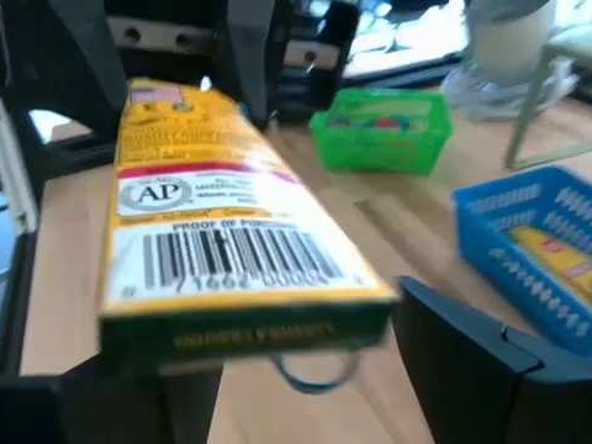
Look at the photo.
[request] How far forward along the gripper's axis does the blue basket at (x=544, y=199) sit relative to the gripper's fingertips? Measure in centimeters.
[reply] ~24.3 cm
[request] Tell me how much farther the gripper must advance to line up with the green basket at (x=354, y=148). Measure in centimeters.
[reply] ~35.8 cm
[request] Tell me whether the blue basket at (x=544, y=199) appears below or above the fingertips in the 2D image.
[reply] above
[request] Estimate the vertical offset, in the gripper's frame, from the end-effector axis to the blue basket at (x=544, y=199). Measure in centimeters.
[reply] down 5.0 cm
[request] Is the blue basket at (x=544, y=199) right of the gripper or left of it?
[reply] right
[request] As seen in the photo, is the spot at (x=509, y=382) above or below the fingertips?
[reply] below
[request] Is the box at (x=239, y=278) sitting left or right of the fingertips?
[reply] left
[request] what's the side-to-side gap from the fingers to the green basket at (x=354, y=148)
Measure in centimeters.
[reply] right 7.4 cm
